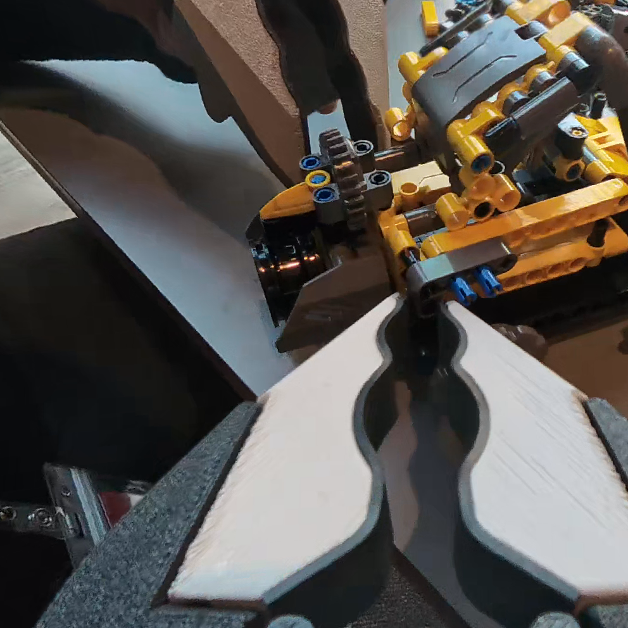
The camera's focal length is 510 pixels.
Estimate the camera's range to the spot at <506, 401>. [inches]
3.5 in
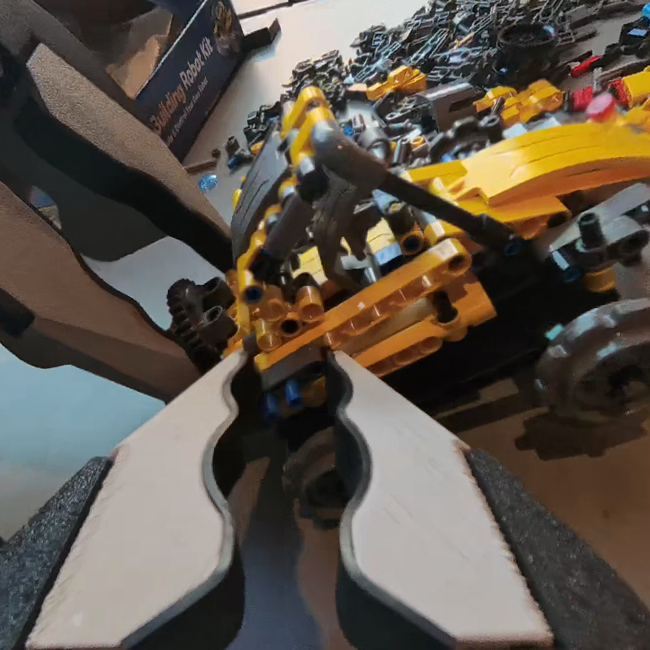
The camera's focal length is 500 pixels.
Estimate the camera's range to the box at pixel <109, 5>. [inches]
19.0 in
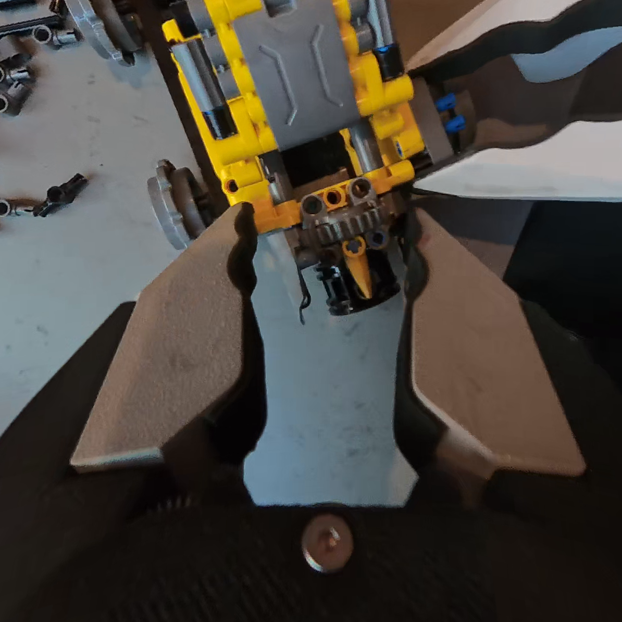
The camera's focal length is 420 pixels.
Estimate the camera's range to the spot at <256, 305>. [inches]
7.9 in
